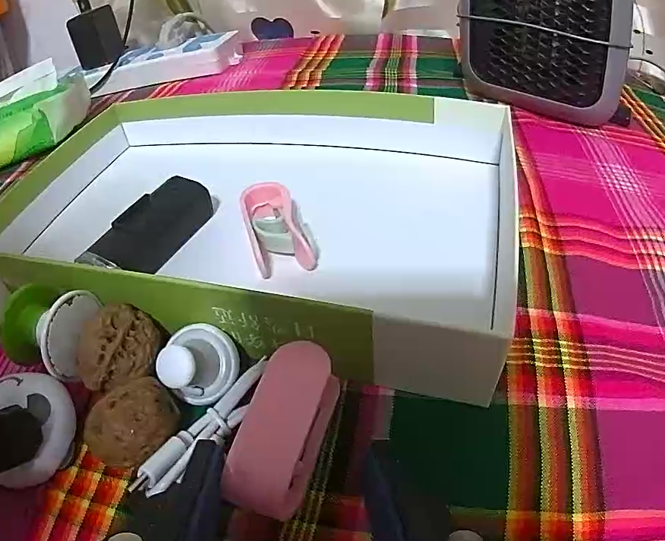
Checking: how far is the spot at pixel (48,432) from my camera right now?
123 mm.

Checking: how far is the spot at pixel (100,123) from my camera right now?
263 mm.

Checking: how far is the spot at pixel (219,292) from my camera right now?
134 mm.

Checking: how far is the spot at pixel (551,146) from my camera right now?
258 mm.

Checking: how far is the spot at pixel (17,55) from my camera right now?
513 mm.

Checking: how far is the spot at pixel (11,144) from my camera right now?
307 mm.

